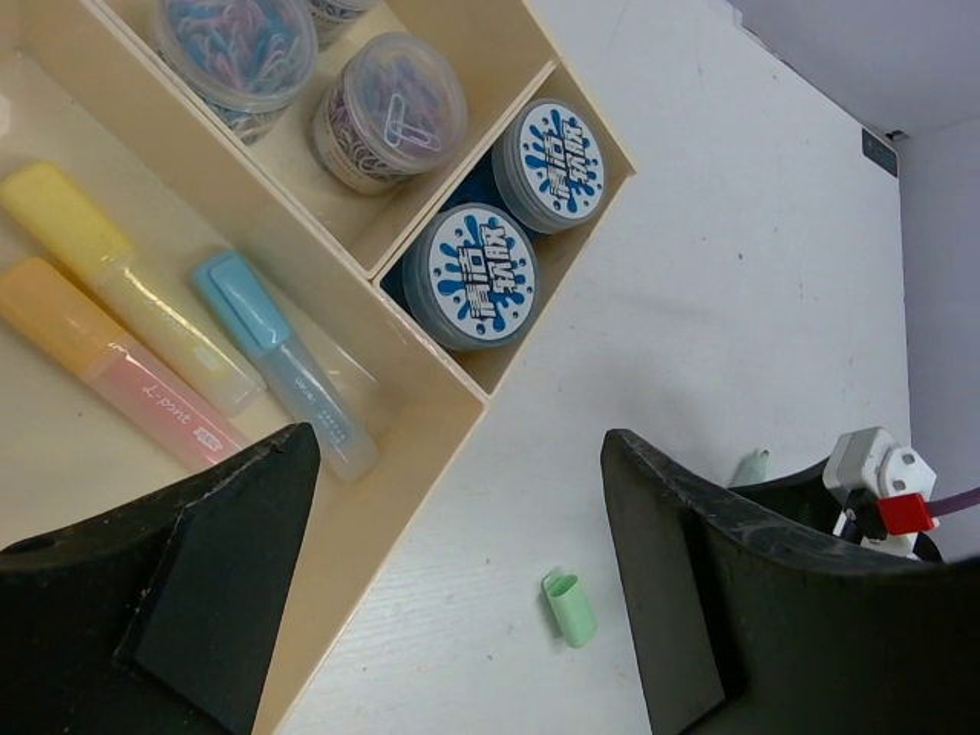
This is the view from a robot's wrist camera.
Would you say the pale blue pen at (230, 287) is less than 70 millimeters from the gripper's fingertips?
no
In a straight line, how far is the mint-green cap from the fingertips? (Unit: mm) Tell me briefly.
roughly 250 millimeters
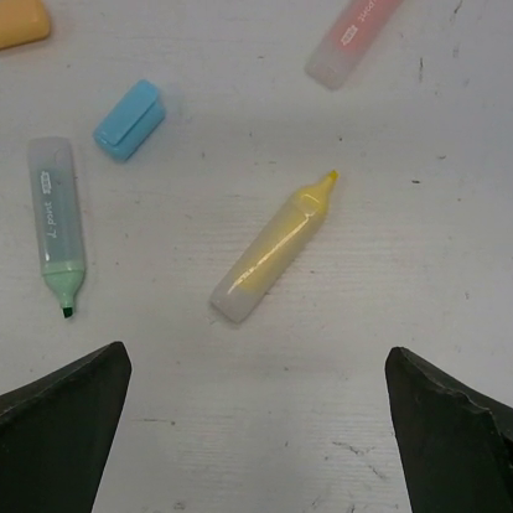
Would you say the green highlighter is less than 350 millimeters from the gripper's fingertips?
yes
In a straight line, how far is the yellow marker at (280, 242) from the fingertips? (Unit: mm) Tell me briefly.
roughly 134 millimeters
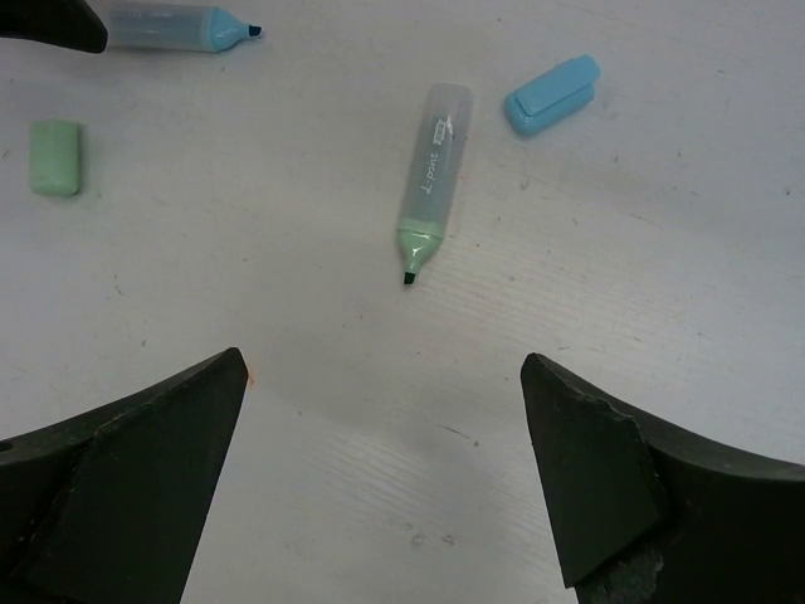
Would you say the pale blue pen is less than 100 millimeters from the gripper's fingertips?
no
